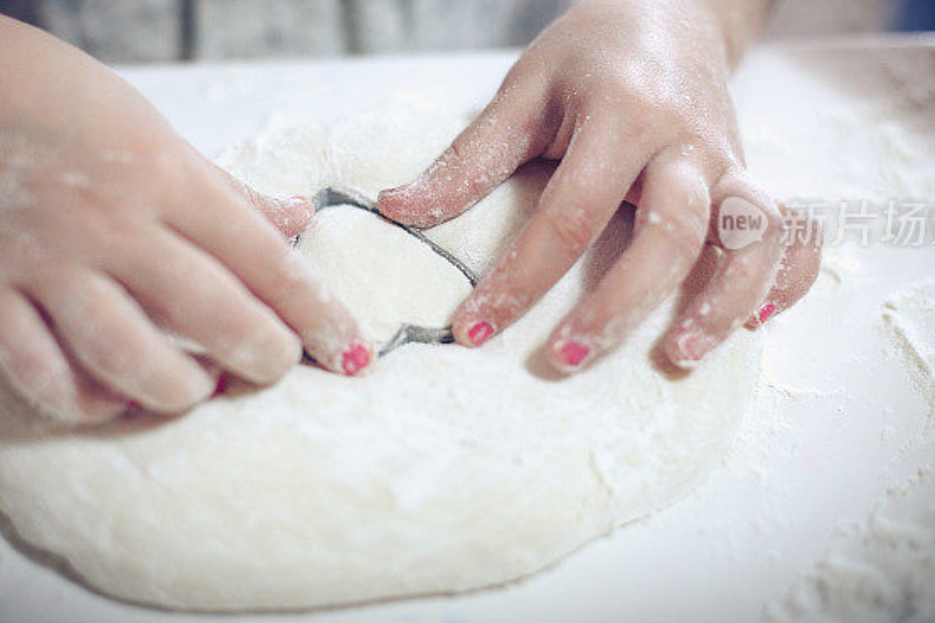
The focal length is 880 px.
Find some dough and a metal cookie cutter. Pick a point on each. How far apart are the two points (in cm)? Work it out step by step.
Dough: at (373, 436), depth: about 24.6 cm
Metal cookie cutter: at (452, 260), depth: about 29.9 cm
Difference in the image plane: about 5.3 cm
Depth difference = 29.9 - 24.6 = 5.3 cm
Total distance = sqrt(difference in the image plane^2 + depth difference^2) = sqrt(5.3^2 + 5.3^2) = 7.5 cm
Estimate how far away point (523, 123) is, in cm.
30.0
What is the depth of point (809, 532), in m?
0.25
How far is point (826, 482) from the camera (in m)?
0.26
